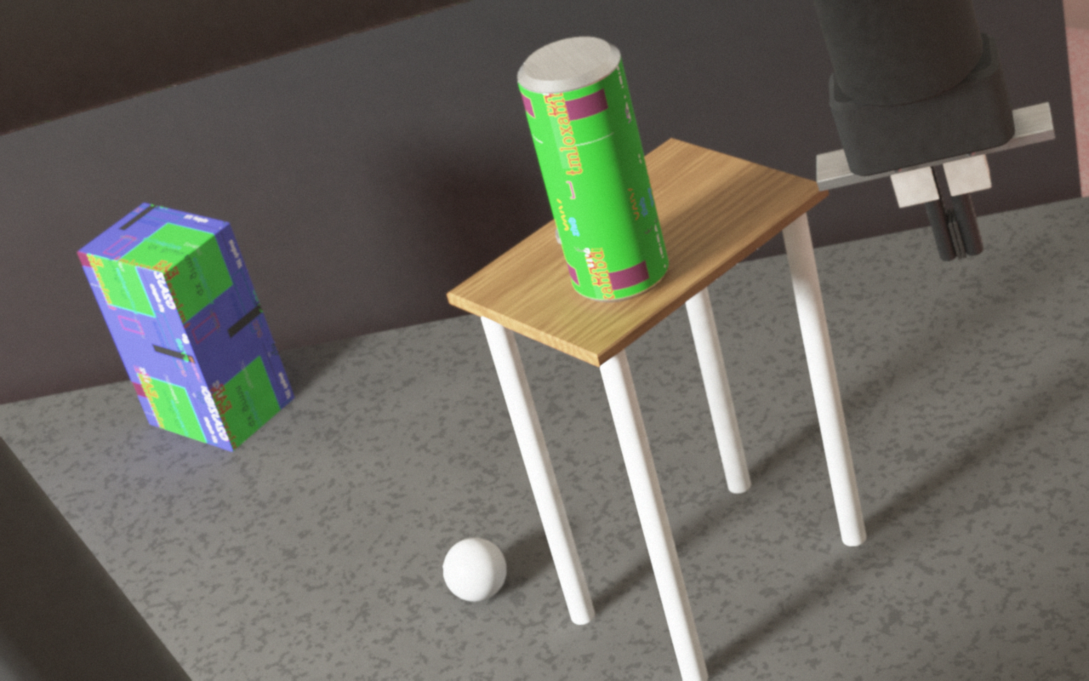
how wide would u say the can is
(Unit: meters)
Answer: approx. 0.05 m
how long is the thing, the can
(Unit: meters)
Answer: approx. 0.14 m
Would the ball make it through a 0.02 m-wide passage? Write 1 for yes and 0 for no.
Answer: 0
